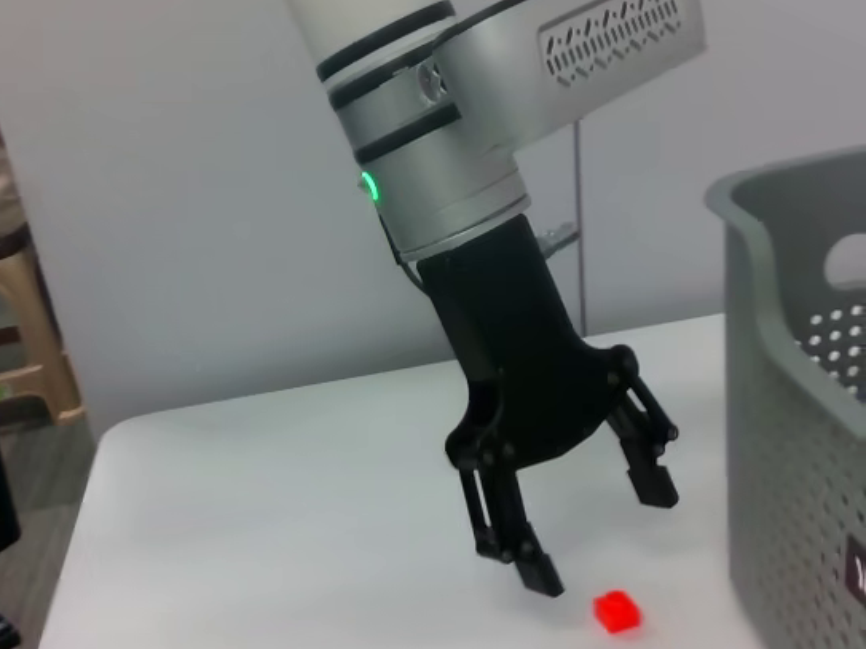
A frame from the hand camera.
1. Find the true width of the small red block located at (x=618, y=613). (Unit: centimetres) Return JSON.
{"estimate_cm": 1.8}
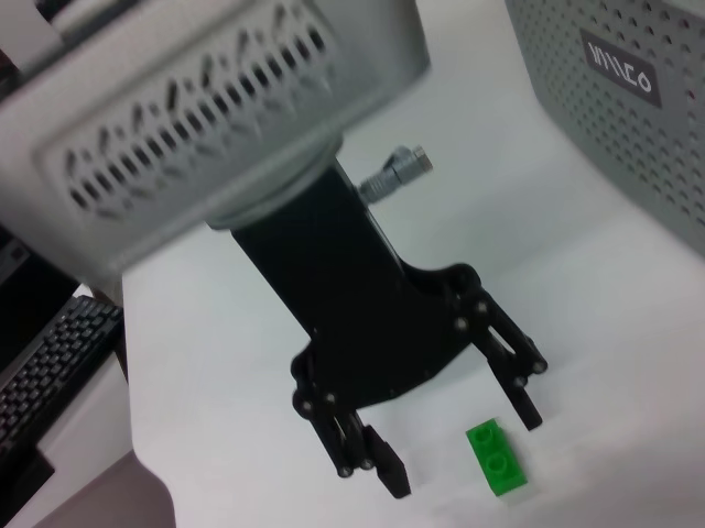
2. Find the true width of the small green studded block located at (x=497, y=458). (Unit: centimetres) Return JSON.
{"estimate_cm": 1.6}
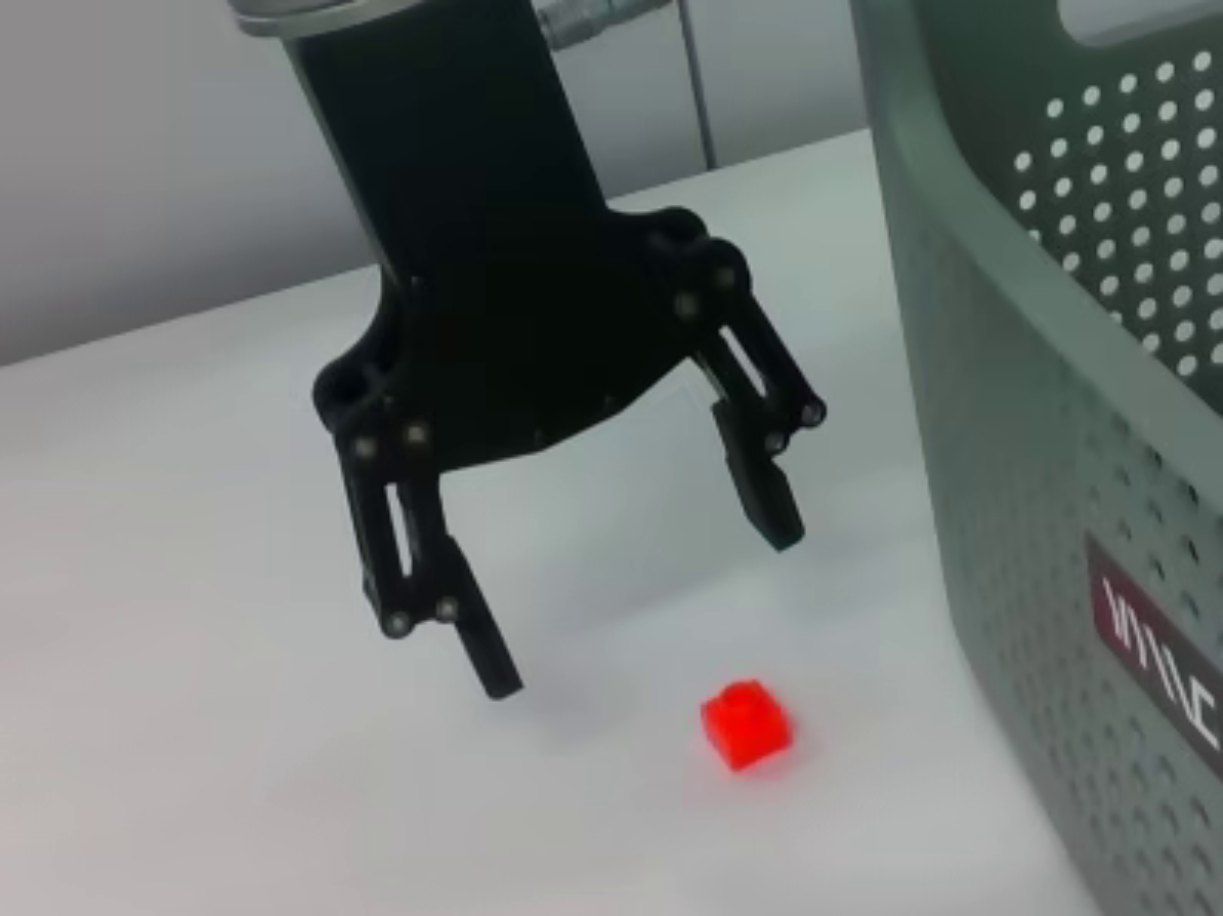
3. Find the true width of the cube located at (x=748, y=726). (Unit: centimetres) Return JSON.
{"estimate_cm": 1.9}
